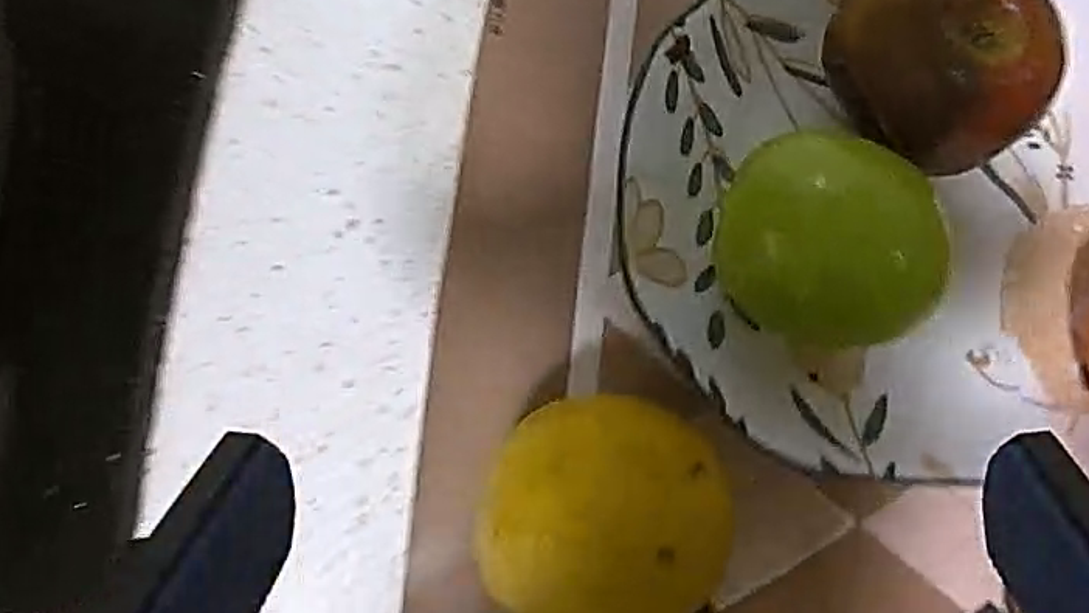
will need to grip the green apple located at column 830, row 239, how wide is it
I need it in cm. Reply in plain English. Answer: The green apple located at column 830, row 239 is roughly 6.0 centimetres across.
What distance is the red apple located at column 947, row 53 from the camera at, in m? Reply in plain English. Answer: The red apple located at column 947, row 53 is at a depth of 0.226 metres.
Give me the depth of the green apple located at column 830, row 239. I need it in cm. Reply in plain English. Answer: The green apple located at column 830, row 239 sits 21.7 centimetres from the camera.
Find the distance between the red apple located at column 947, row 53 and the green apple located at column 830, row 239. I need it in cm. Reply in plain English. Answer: The 3D distance between the red apple located at column 947, row 53 and the green apple located at column 830, row 239 comes to 5.6 centimetres.
